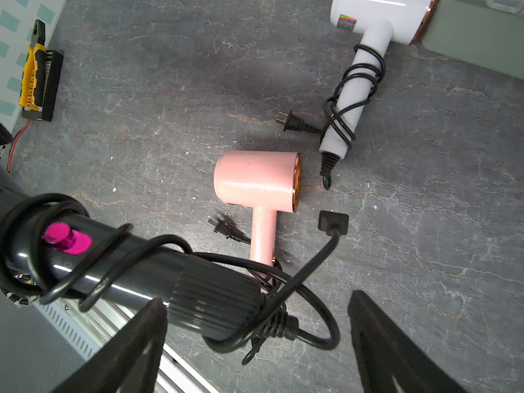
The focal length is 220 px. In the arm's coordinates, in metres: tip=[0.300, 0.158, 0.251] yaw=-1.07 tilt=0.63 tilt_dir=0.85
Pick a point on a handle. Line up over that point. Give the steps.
Handle: pixel (263, 216)
Going straight down, the gripper lands at: (294, 248)
Error right in the image ≈ -0.036 m
Error up in the image ≈ 0.044 m
Image right, in the arm's axes = (cos(yaw), sin(yaw)) = (cos(-1.07), sin(-1.07)) = (0.480, -0.877)
Image up, in the arm's axes = (-sin(yaw), cos(yaw)) = (0.877, 0.480)
Move = error right × image right + error up × image up = -0.036 × (0.480, -0.877) + 0.044 × (0.877, 0.480) = (0.021, 0.053) m
New position = tip + move = (0.300, 0.158) + (0.021, 0.053) = (0.321, 0.211) m
Distance to move = √(0.021² + 0.053²) = 0.057 m
Already lined up (within 0.02 m)? 0.057 ≥ 0.02, so no
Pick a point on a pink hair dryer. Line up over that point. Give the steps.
Pink hair dryer: pixel (257, 177)
Going straight down, the gripper lands at: (294, 248)
Error right in the image ≈ -0.040 m
Error up in the image ≈ 0.088 m
Image right, in the arm's axes = (cos(yaw), sin(yaw)) = (cos(-1.07), sin(-1.07)) = (0.480, -0.877)
Image up, in the arm's axes = (-sin(yaw), cos(yaw)) = (0.877, 0.480)
Move = error right × image right + error up × image up = -0.040 × (0.480, -0.877) + 0.088 × (0.877, 0.480) = (0.058, 0.077) m
New position = tip + move = (0.300, 0.158) + (0.058, 0.077) = (0.358, 0.235) m
Distance to move = √(0.058² + 0.077²) = 0.096 m
Already lined up (within 0.02 m)? 0.096 ≥ 0.02, so no
